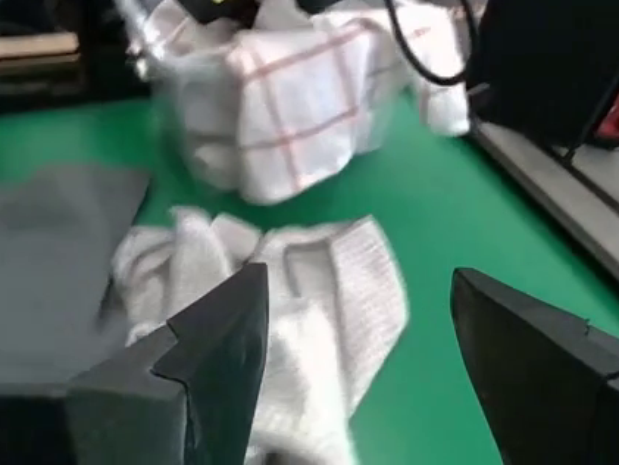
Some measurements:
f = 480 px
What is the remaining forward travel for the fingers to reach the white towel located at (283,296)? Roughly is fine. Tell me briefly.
Approximately 8in.
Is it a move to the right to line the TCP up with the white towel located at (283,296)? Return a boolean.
False
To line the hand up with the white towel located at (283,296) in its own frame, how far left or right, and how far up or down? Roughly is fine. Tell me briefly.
Move 2in left and 5in down.
